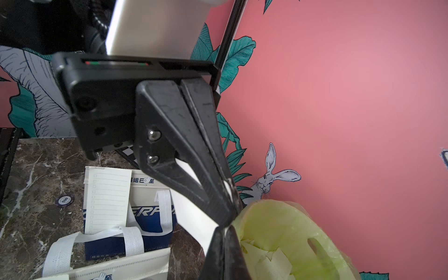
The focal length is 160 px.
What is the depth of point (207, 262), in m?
0.066
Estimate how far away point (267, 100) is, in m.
0.632
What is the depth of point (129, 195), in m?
0.331
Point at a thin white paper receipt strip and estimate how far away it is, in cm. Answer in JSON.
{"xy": [109, 181], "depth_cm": 30.2}
